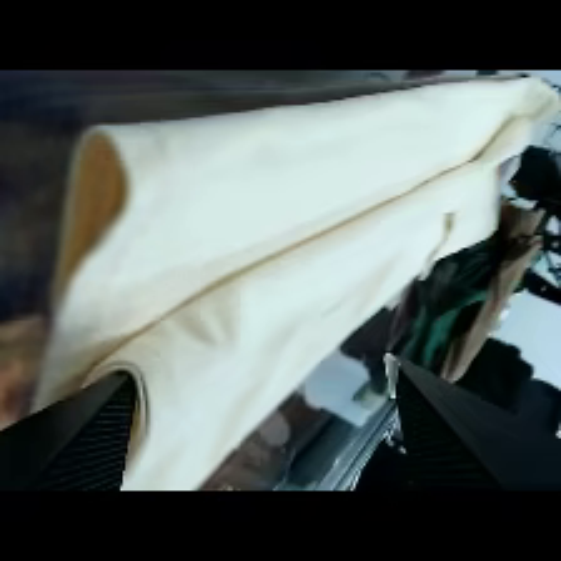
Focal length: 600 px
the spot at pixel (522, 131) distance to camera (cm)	56.2
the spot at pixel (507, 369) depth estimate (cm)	190.8
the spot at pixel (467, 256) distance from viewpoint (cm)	93.4
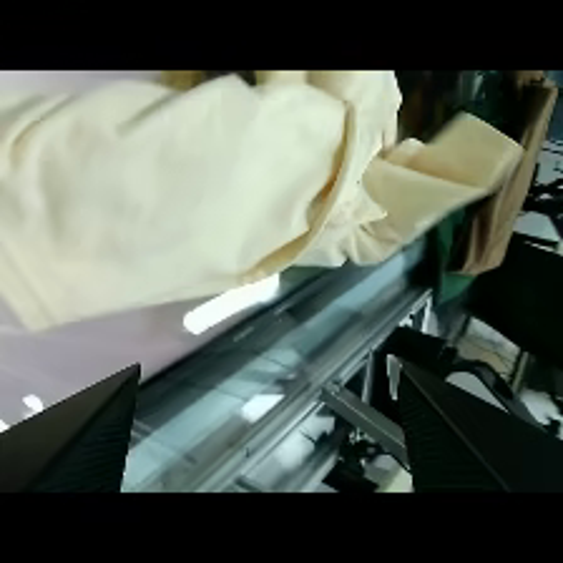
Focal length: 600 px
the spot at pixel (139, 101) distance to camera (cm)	32.7
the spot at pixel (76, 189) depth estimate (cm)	31.1
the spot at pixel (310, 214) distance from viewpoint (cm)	43.1
